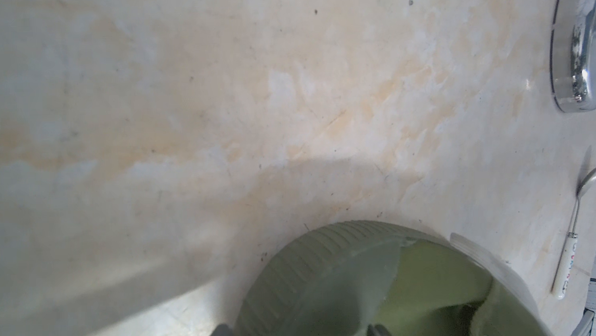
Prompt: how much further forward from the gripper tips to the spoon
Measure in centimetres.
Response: 21.7cm.

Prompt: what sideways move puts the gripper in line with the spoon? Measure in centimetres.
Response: 36.8cm to the right.

